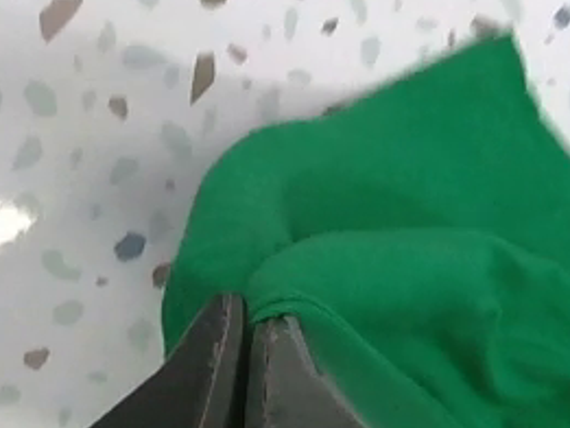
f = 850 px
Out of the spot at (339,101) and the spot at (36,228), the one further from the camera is the spot at (339,101).
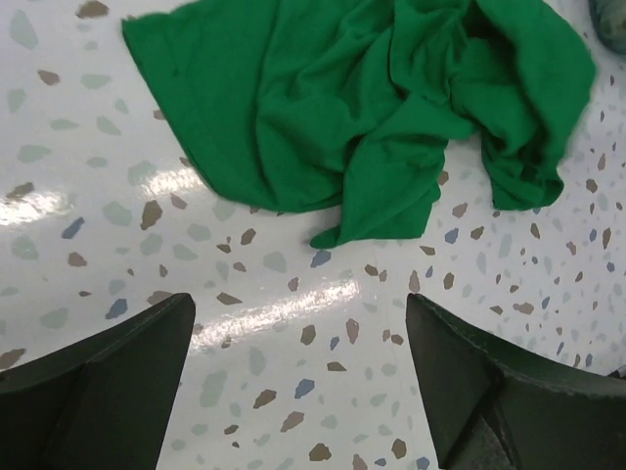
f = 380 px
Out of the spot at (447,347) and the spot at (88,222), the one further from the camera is the spot at (88,222).
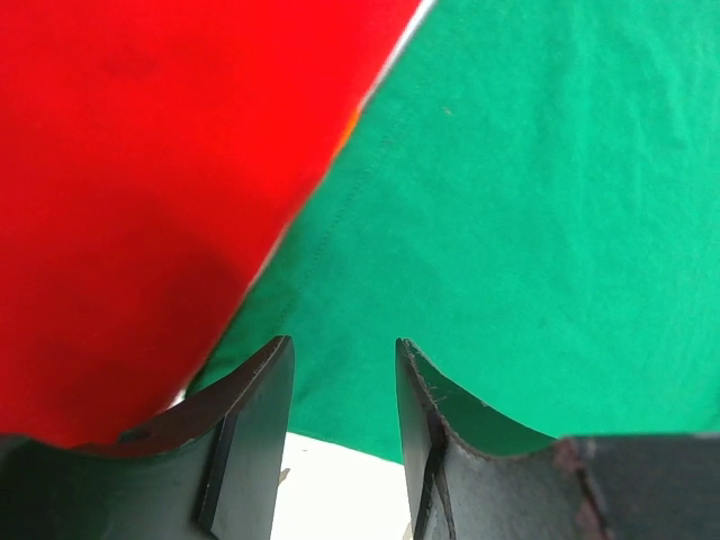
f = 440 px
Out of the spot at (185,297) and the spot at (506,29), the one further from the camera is the spot at (506,29).
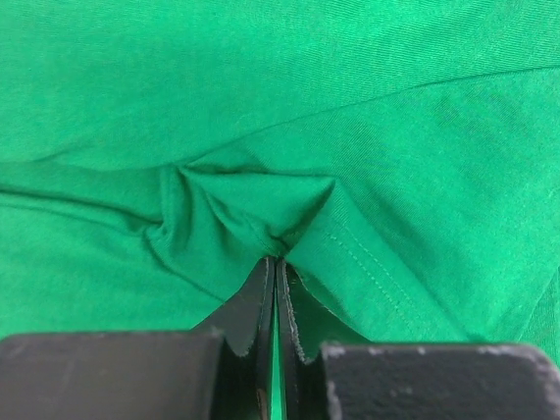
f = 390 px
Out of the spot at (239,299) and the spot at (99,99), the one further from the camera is the spot at (99,99).
